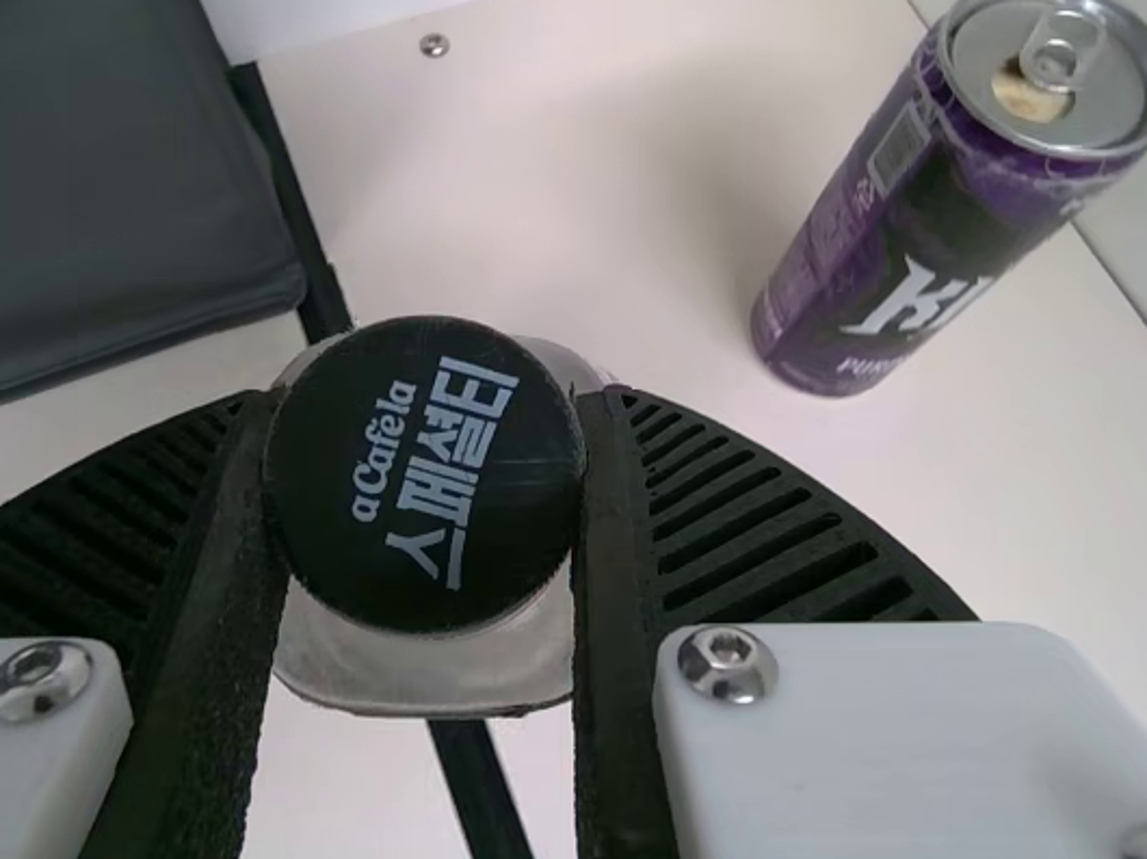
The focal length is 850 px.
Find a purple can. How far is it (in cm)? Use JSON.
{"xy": [927, 217], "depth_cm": 22.2}
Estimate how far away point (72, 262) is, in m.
0.278
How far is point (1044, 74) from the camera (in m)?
0.200
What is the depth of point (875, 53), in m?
0.398
